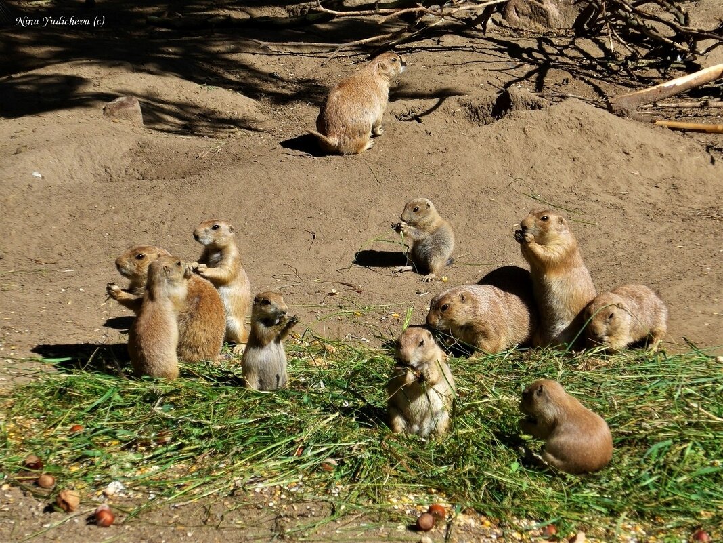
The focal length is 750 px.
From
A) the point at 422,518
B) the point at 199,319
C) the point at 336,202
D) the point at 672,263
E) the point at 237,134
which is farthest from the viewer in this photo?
the point at 237,134

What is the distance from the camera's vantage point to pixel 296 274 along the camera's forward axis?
7547 millimetres

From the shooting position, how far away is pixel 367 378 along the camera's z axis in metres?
5.39

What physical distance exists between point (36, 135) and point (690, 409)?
9.05 m

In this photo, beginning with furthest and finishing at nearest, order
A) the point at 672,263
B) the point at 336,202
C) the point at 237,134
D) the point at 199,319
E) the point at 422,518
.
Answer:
1. the point at 237,134
2. the point at 336,202
3. the point at 672,263
4. the point at 199,319
5. the point at 422,518

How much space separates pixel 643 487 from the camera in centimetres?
416

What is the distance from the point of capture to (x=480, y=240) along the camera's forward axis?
8.23 meters

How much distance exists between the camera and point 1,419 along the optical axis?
479 cm

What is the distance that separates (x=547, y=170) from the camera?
9.13 m

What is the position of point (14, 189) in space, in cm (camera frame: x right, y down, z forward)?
(-417, -98, 907)

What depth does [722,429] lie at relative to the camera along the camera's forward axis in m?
4.59

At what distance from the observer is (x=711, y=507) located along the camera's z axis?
4.01 m

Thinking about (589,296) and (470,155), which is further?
(470,155)

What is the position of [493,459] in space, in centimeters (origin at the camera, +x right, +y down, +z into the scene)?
(76, 108, 433)

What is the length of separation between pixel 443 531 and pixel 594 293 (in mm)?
3203

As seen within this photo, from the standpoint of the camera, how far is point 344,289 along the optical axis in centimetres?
737

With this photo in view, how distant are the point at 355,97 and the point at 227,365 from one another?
544 cm

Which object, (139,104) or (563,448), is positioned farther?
(139,104)

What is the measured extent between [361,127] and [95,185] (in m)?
3.48

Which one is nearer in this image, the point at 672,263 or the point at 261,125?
the point at 672,263

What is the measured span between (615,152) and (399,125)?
301cm

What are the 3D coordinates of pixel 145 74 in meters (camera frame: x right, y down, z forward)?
(-3.68, -3.36, 12.86)

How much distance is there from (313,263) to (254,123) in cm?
491
